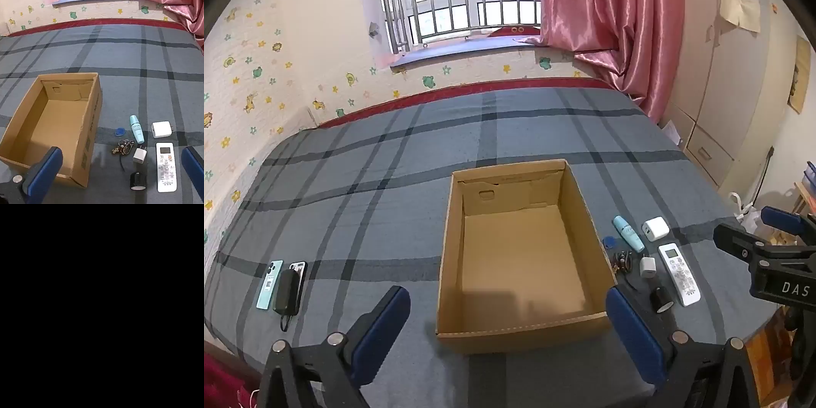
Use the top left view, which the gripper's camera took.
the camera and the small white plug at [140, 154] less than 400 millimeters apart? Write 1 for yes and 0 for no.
1
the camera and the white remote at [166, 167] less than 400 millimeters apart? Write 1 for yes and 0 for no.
1
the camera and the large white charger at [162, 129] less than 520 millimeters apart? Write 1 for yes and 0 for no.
1
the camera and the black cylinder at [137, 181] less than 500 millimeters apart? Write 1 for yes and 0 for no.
1
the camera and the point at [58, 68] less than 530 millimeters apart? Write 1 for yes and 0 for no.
0
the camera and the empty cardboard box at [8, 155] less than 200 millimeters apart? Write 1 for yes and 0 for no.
0
